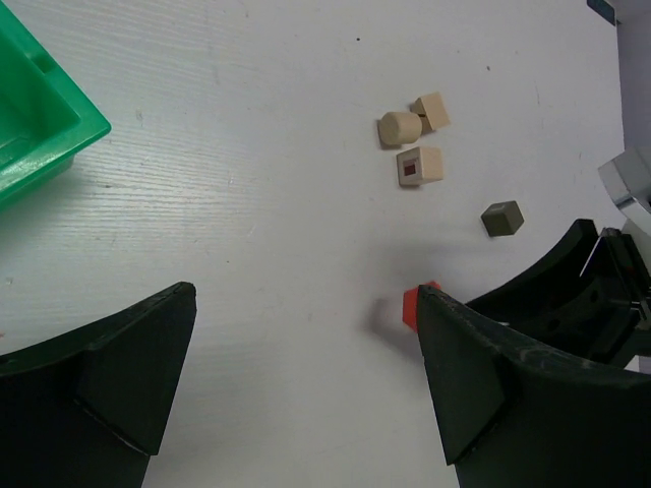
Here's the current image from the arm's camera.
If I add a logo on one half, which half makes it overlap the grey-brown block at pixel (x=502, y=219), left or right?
Right
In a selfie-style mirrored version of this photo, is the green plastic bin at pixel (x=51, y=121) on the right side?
Yes
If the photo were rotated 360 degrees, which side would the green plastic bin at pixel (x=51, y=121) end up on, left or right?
Left
